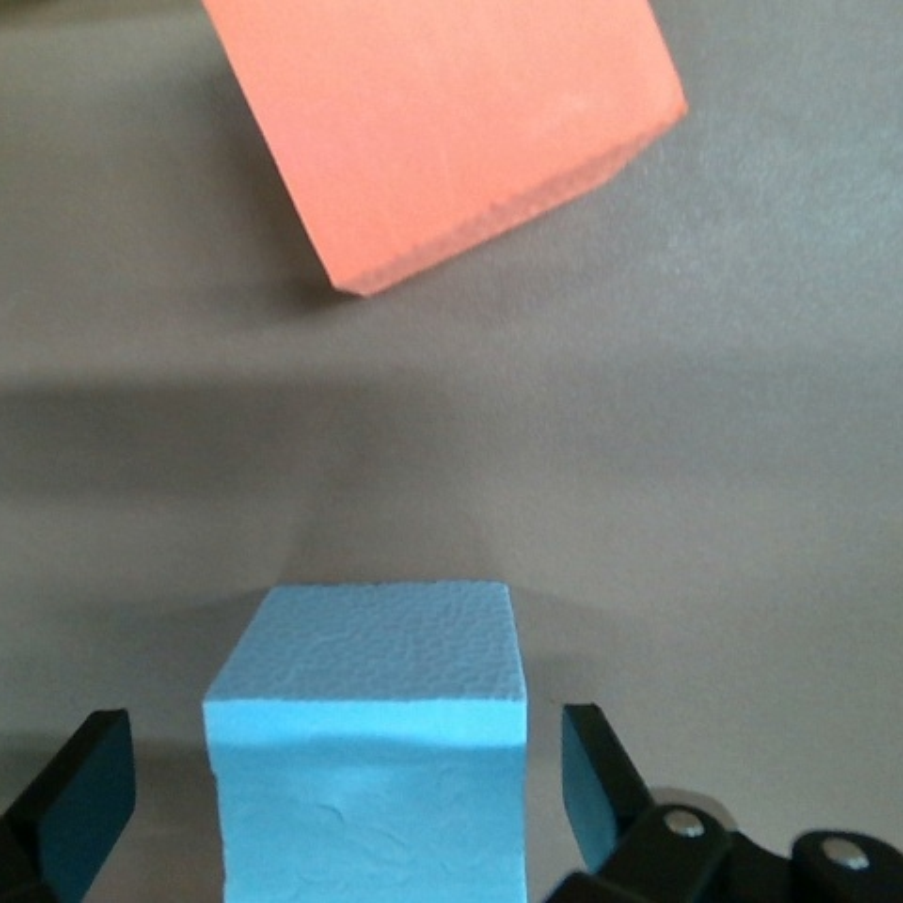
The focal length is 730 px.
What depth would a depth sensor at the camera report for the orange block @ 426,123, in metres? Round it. 0.11 metres.
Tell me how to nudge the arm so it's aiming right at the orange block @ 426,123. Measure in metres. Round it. 0.01 metres right / 0.12 metres up.
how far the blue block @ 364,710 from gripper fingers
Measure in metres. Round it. 0.04 metres.
